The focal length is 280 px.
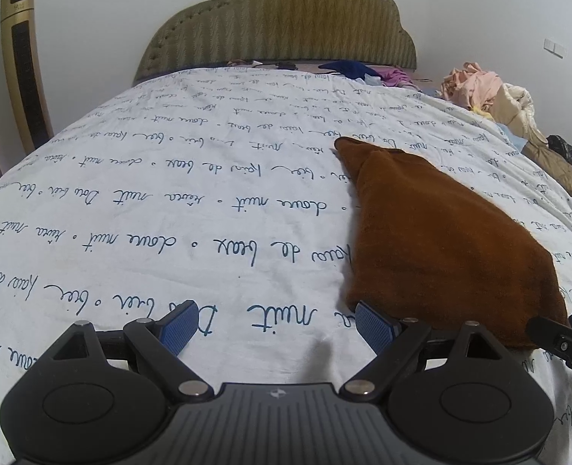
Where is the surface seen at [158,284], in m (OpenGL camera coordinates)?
(-0.095, -0.039, -0.194)

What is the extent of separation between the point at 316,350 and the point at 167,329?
0.333ft

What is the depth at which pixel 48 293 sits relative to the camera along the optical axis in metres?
0.166

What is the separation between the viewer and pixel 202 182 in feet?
0.989

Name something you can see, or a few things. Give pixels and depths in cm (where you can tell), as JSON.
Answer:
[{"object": "gold tower fan", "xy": [26, 71]}, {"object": "sweater", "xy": [432, 242], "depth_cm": 19.7}]

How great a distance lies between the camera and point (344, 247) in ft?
0.794

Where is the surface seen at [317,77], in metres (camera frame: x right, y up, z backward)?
(0.087, 0.413, -0.672)

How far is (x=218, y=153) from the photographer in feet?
1.145

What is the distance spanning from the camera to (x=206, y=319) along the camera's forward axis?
17.8cm

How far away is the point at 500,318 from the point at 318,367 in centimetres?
13.8

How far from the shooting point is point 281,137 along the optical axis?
1.317 feet

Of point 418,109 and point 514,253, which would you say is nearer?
point 514,253

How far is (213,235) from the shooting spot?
0.787 ft

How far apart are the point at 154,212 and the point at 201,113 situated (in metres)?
0.257

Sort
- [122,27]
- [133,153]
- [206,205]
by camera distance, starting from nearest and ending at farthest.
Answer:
1. [206,205]
2. [133,153]
3. [122,27]

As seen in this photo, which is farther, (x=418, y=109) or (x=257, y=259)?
(x=418, y=109)

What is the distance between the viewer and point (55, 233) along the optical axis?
8.36 inches

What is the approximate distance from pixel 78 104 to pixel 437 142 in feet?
4.136
